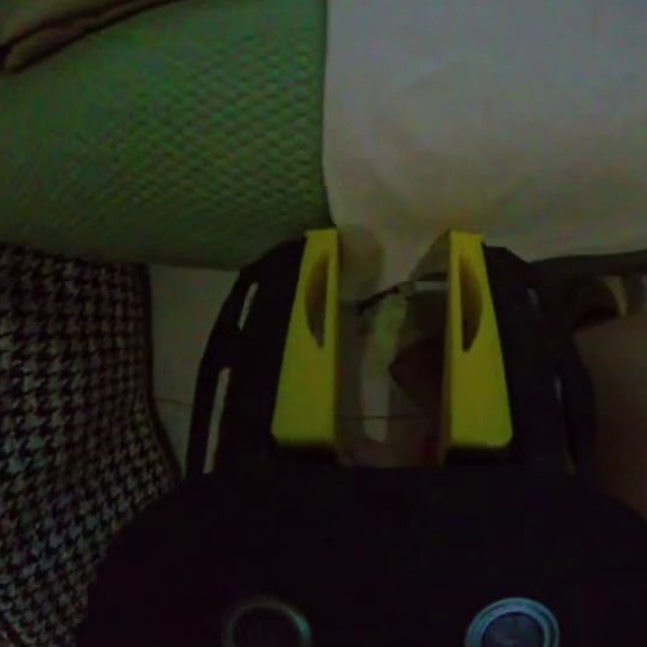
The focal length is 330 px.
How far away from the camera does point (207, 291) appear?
3.444 feet

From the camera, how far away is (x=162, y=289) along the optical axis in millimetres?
1090

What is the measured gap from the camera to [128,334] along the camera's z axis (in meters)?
0.991

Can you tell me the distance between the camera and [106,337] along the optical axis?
2.836ft

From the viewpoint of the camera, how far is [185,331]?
1095mm

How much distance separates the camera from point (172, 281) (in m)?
1.078

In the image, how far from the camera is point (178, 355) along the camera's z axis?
1.118 meters

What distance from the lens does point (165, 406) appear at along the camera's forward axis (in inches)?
46.00
